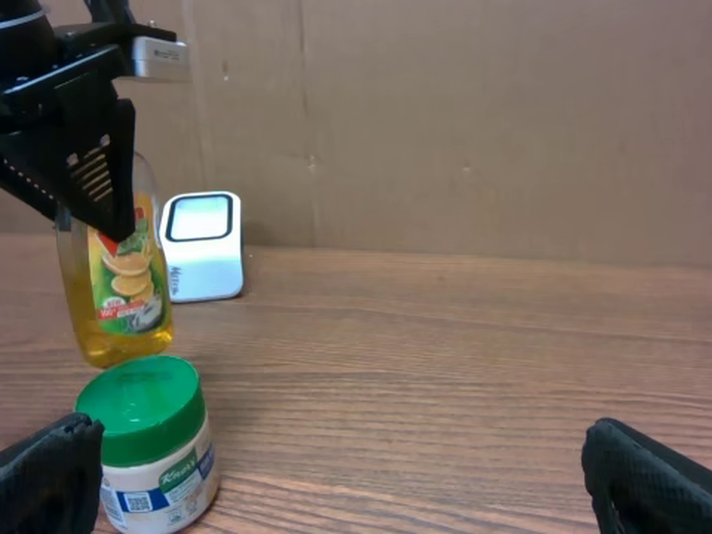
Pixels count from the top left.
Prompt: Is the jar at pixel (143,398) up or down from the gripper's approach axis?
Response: It's down.

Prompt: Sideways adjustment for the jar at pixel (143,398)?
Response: Just about 117 mm to the left.

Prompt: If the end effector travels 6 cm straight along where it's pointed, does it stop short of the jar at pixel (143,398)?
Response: Yep.

